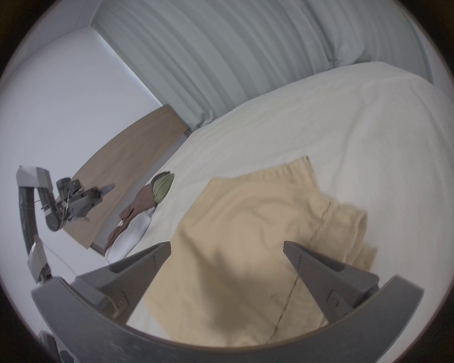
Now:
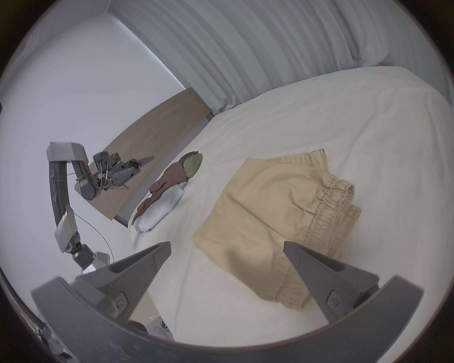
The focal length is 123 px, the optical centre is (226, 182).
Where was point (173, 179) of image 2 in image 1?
[141, 204]
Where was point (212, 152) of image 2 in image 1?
[183, 171]
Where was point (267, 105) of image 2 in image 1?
[241, 116]
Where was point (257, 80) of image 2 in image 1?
[232, 92]
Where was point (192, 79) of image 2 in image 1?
[169, 95]
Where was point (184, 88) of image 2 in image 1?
[160, 104]
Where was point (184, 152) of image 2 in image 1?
[157, 172]
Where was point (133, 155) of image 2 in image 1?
[106, 178]
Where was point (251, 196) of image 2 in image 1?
[209, 233]
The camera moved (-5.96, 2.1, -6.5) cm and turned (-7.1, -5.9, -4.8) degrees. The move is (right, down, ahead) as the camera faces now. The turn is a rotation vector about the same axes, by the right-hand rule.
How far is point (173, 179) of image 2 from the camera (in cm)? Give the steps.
In image 1: (141, 204)
Lens distortion: too large to triangulate
Estimated depth ≈ 55.0 cm
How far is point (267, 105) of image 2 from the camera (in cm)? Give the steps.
In image 1: (241, 116)
Lens distortion: too large to triangulate
Estimated depth ≈ 64.2 cm
